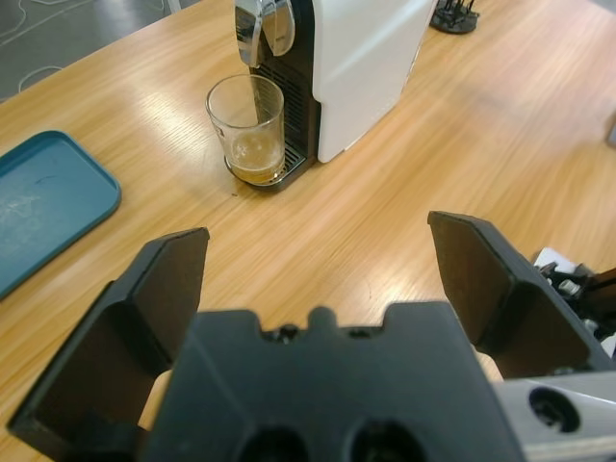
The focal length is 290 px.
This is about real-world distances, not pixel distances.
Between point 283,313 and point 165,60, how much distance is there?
444mm

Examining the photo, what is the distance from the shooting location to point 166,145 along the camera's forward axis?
0.378 meters

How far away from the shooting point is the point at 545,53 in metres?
0.519

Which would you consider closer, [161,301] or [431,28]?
[161,301]

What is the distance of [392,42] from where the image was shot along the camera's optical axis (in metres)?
0.300

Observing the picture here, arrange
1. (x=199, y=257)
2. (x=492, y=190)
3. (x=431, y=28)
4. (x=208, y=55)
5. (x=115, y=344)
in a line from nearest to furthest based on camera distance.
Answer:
1. (x=115, y=344)
2. (x=199, y=257)
3. (x=492, y=190)
4. (x=208, y=55)
5. (x=431, y=28)

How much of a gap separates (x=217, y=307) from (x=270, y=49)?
0.251 m

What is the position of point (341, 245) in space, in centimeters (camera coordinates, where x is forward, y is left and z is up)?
(33.4, -3.1, 0.4)

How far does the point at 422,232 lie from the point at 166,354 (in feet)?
1.049

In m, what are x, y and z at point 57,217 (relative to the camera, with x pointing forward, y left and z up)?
(0.325, 0.296, 0.038)

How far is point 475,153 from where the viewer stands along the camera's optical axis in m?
0.404

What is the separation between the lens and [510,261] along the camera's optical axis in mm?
77

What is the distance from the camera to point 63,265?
304mm

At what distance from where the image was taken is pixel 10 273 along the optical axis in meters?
0.295

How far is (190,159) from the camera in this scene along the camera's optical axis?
14.63 inches

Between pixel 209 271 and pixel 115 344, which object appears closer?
pixel 115 344

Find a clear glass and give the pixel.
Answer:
(246,125)

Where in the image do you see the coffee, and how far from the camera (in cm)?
(255,166), 30.7 cm

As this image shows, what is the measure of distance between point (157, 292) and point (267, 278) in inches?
9.08
